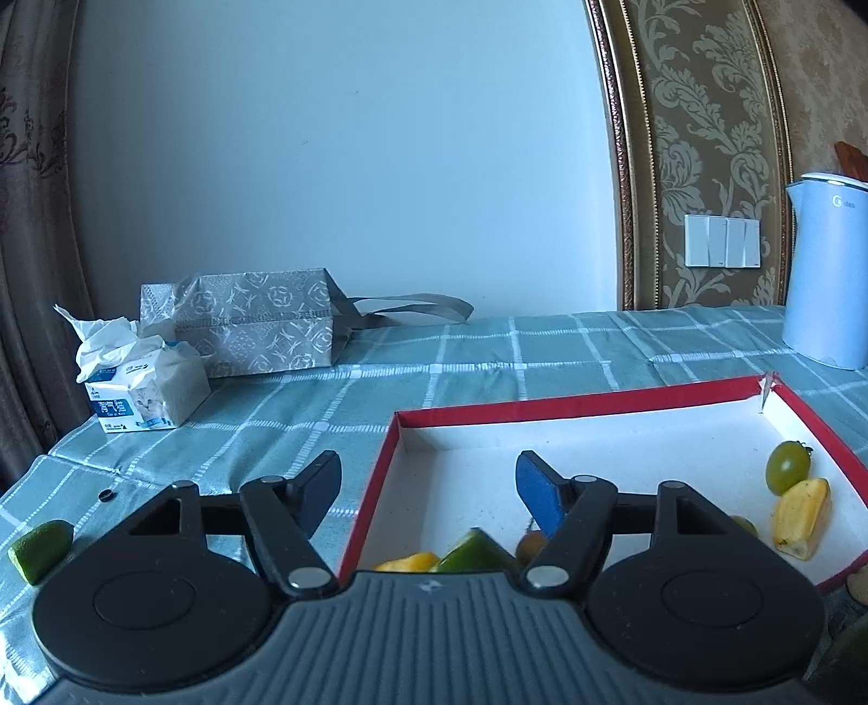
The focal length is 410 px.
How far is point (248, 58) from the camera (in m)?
0.585
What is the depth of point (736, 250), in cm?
55.0
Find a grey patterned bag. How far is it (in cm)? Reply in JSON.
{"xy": [251, 321], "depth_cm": 47.1}
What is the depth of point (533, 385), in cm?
38.3
